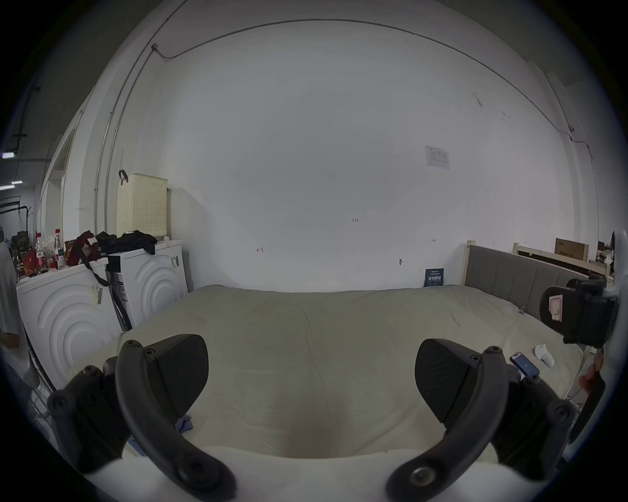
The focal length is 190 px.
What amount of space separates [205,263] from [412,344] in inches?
55.68

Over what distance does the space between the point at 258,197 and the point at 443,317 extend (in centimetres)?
129.9

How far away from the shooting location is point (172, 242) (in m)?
1.023

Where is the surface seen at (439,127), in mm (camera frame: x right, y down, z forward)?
(1001, -998, 1038)

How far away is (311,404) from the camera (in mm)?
365

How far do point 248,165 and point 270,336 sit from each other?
1.089 m

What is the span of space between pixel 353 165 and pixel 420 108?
0.821 m

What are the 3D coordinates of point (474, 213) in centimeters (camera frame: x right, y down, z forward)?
(131.0, -31.1, 113.1)

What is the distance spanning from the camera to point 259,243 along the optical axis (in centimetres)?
122.7

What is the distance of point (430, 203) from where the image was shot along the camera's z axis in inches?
44.99

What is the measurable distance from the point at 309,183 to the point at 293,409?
116.7 centimetres

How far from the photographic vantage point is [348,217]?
1.182 m

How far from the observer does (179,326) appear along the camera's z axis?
0.647 meters

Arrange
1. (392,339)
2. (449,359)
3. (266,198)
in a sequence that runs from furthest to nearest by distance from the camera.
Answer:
(266,198) > (392,339) > (449,359)

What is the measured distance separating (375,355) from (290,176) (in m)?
1.105

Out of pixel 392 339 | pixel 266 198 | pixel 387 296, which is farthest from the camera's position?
pixel 266 198

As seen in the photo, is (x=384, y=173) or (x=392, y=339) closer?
(x=392, y=339)

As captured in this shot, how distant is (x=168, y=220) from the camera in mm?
1224

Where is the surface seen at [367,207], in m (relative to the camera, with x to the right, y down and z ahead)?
(0.351, -0.290, 1.167)

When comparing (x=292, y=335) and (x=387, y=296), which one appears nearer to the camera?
(x=292, y=335)

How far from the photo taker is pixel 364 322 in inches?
30.34

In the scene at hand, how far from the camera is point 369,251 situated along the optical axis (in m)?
1.209
